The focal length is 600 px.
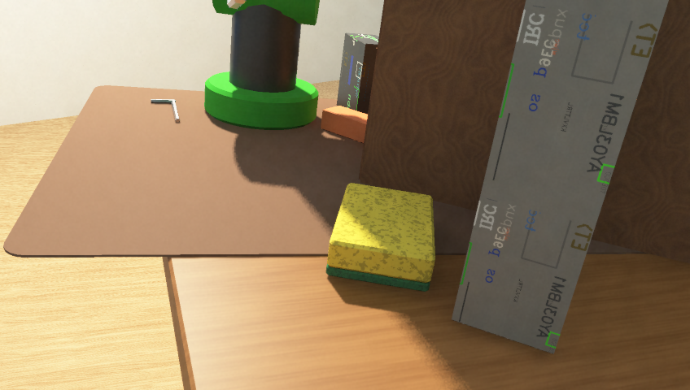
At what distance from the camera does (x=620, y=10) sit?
0.874ft

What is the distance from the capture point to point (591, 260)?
17.79 inches

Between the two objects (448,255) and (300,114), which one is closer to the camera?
(448,255)

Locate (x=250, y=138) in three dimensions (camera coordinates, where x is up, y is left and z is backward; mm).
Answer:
(57, 96, -606)

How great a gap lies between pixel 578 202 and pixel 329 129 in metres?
0.39

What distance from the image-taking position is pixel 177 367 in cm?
152.2

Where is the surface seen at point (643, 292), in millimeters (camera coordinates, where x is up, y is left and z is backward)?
(-68, -208, -415)

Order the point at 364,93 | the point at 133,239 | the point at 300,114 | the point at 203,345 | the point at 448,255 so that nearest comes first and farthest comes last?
1. the point at 203,345
2. the point at 133,239
3. the point at 448,255
4. the point at 300,114
5. the point at 364,93

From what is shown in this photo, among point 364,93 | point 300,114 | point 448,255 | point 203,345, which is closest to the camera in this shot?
point 203,345

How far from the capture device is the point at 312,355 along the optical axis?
311mm

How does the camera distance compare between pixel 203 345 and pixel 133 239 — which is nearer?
pixel 203 345

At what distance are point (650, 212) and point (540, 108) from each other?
22.5 cm

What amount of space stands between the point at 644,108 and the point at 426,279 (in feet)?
0.70

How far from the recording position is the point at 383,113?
1.654 ft

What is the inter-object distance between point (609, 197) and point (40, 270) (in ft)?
5.92

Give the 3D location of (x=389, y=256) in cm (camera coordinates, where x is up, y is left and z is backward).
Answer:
(-3.8, -2.8, -37.1)

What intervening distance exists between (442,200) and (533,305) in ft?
0.64

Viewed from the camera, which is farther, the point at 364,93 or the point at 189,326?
the point at 364,93

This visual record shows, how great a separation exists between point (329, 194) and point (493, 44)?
0.581ft

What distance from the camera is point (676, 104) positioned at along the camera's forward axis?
0.43 metres

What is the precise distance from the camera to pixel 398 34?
477mm

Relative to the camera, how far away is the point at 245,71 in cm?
63.7

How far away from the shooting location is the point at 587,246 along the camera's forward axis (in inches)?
12.07
